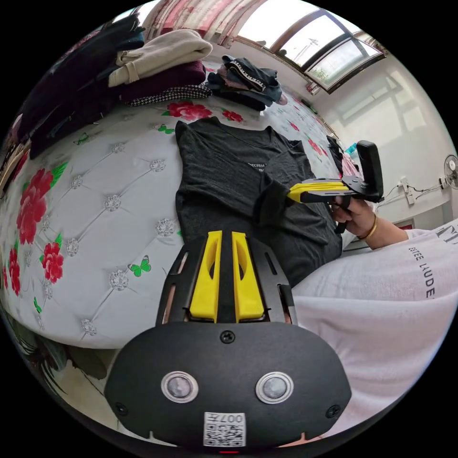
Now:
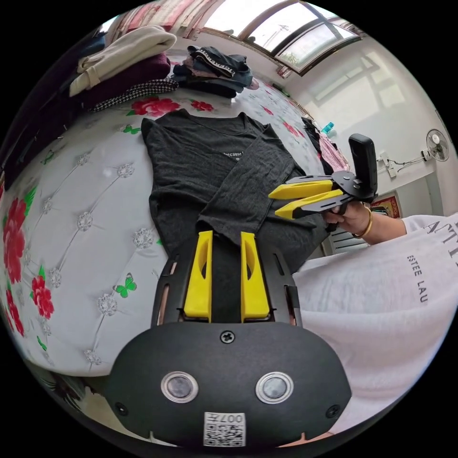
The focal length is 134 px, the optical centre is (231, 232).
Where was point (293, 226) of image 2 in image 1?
[305, 239]
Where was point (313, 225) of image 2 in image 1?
[325, 242]
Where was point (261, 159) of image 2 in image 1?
[283, 172]
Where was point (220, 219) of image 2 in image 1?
[238, 222]
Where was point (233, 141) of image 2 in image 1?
[258, 153]
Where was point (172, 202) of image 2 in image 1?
[197, 200]
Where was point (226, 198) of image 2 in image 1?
[246, 204]
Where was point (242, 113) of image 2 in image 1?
[269, 127]
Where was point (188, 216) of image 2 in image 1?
[209, 215]
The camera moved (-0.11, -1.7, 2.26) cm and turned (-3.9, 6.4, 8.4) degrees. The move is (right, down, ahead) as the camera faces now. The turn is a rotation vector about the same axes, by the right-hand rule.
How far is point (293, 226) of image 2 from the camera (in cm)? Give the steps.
In image 1: (305, 239)
Lens distortion: too large to triangulate
Depth ≈ 40.6 cm
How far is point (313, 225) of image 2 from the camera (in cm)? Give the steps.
In image 1: (325, 242)
Lens distortion: too large to triangulate
Depth ≈ 44.1 cm
